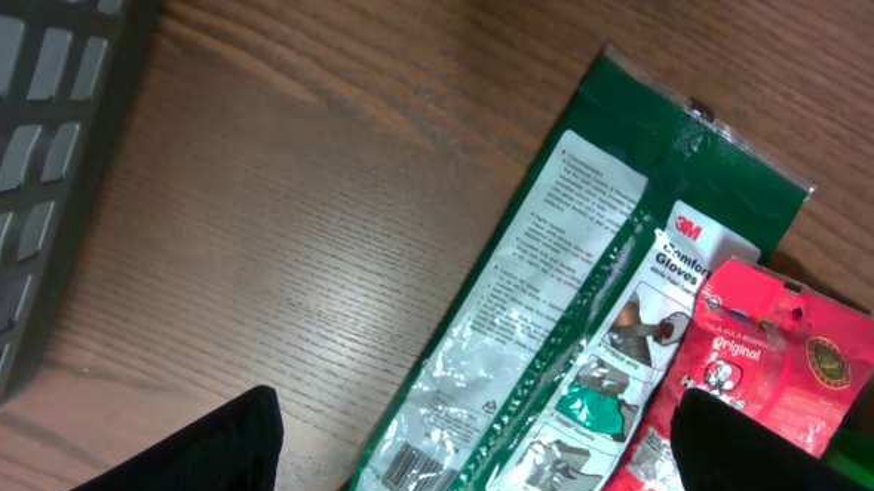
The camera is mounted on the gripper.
### Keeping the packet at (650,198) still, would the gripper need to go left to be in line with it?
no

### Holding the gripper in place, would the red snack bag at (778,352) need a rightward shift to come in line with it?
no

### The packet stays where it is. Does the red snack bag at (778,352) need to move up or down in the image to get there?
up

### Picture the gripper moving 6 cm forward the way it points: would its fingertips end up past the red snack bag at (778,352)?
no

